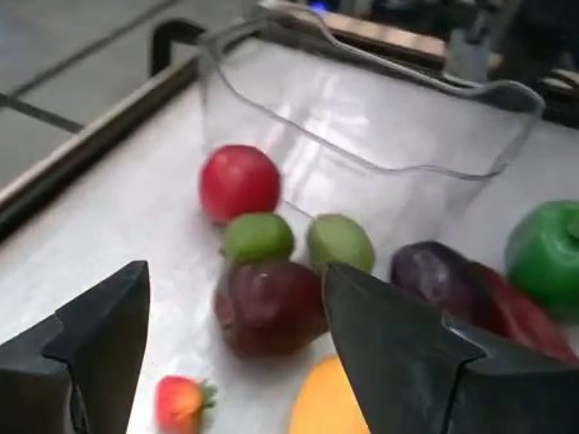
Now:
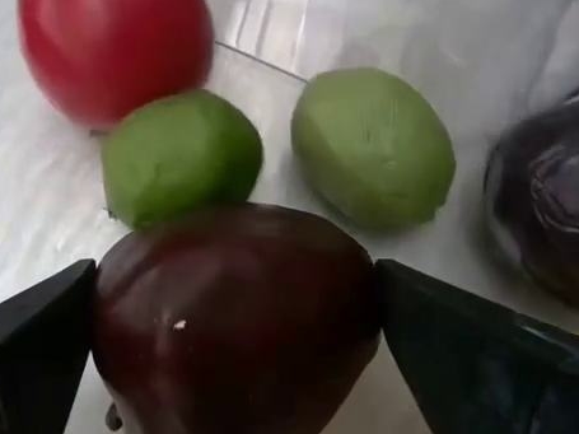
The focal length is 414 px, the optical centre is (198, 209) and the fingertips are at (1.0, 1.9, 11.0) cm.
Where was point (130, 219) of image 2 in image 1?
[234, 256]
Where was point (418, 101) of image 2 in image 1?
[359, 230]
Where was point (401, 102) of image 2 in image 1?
[352, 229]
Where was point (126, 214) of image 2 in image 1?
[230, 255]
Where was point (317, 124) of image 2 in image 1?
[317, 232]
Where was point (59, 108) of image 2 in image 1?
[206, 208]
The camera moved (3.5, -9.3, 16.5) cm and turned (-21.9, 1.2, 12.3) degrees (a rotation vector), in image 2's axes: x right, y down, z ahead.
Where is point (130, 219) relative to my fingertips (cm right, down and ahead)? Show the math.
Match in image 1: (234, 256)
Lens distortion: small
Without the rotation = (234, 256) rotated by (21.9, -1.2, -12.3) degrees = (218, 88)
Shift in y = 88 - 219 = -131 px
Pixels from centre = 88 - 209 = -121 px
Depth = (focal length · move down - pixels from centre · move ahead) / shift = (414 · (-9.3) - (-121) · 16.5) / (-131) = (-3850.2 - (-1996.5)) / (-131) = -1853.7 / (-131) = 14.2 cm
Right of the camera = (x - centre x) · depth / focal length = (130 - 198) · 14.2 / 414 = -2.3 cm
Down from the camera = (y - centre y) · depth / focal length = (219 - 209) · 14.2 / 414 = 0.3 cm
From the fingertips = (right, down, depth) - fingertips = (-2.3, 0.3, 14.2) - (1.0, 1.9, 11.0) = (-3.3, -1.6, 3.2) cm
Is that point where the fingertips would close? no
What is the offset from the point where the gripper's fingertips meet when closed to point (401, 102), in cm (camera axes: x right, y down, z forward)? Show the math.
Match in image 1: (352, 229)
Lens distortion: small
Without the rotation = (352, 229) rotated by (21.9, -1.2, -12.3) degrees = (336, 31)
Shift in y = 31 - 102 = -71 px
Pixels from centre = 31 - 209 = -178 px
Depth = (focal length · move down - pixels from centre · move ahead) / shift = (414 · (-9.3) - (-178) · 16.5) / (-71) = (-3850.2 - (-2937)) / (-71) = -913.2 / (-71) = 12.9 cm
Right of the camera = (x - centre x) · depth / focal length = (401 - 198) · 12.9 / 414 = 6.3 cm
Down from the camera = (y - centre y) · depth / focal length = (102 - 209) · 12.9 / 414 = -3.3 cm
From the fingertips = (right, down, depth) - fingertips = (6.3, -3.3, 12.9) - (1.0, 1.9, 11.0) = (5.3, -5.2, 1.9) cm
Is that point where the fingertips would close? no
